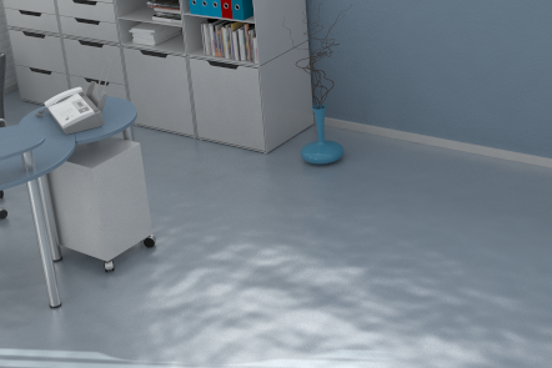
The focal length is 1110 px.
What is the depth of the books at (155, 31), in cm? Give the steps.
Edge pixels: (130, 29), (181, 34)
Actual size: about 34.3 cm
Apparent size = sqrt((181 - 130)^2 + (34 - 29)^2) = 51 px
Depth = focal length * actual size / apparent size = 1110 * 34.3 / 51 = 746.5 cm
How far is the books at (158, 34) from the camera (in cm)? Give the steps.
Edge pixels: (130, 31), (181, 34)
Actual size: about 34.5 cm
Apparent size = sqrt((181 - 130)^2 + (34 - 31)^2) = 51 px
Depth = focal length * actual size / apparent size = 1110 * 34.5 / 51 = 750.9 cm
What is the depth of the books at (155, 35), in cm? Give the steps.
Edge pixels: (130, 31), (181, 34)
Actual size: about 34.4 cm
Apparent size = sqrt((181 - 130)^2 + (34 - 31)^2) = 51 px
Depth = focal length * actual size / apparent size = 1110 * 34.4 / 51 = 748.7 cm
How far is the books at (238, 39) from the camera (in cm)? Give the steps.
Edge pixels: (238, 22), (237, 60)
Actual size: about 23.4 cm
Apparent size = sqrt((238 - 237)^2 + (60 - 22)^2) = 38 px
Depth = focal length * actual size / apparent size = 1110 * 23.4 / 38 = 683.5 cm
